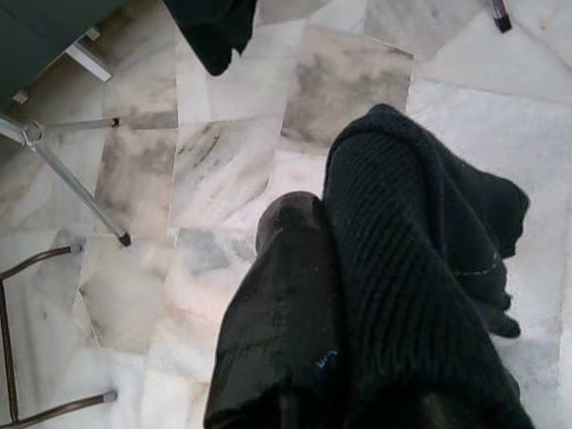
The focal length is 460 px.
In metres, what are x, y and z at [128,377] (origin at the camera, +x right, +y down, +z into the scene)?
(-0.372, 0.386, 1.084)

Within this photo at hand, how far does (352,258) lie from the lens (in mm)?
63

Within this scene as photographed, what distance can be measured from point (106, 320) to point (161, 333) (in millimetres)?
189

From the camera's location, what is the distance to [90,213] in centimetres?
133.8

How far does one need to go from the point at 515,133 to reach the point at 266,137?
555 mm

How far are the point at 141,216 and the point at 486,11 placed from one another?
3.184 ft

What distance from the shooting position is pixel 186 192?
1.195 meters

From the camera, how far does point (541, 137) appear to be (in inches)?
34.25

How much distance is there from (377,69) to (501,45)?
0.856 ft

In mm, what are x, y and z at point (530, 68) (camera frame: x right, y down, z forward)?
(491, -292, 920)

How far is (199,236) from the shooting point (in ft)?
3.700

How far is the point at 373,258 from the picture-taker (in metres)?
0.061

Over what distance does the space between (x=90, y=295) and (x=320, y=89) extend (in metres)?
0.810

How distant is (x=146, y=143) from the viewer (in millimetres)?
1331

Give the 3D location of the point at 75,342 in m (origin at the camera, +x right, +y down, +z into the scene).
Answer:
(-0.550, 0.334, 1.193)

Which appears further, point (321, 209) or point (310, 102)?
point (310, 102)

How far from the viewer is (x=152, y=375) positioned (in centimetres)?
105.7

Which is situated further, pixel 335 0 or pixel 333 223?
pixel 335 0

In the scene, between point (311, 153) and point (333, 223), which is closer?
point (333, 223)

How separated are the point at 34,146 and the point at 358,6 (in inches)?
33.91

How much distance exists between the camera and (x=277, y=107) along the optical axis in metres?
1.156
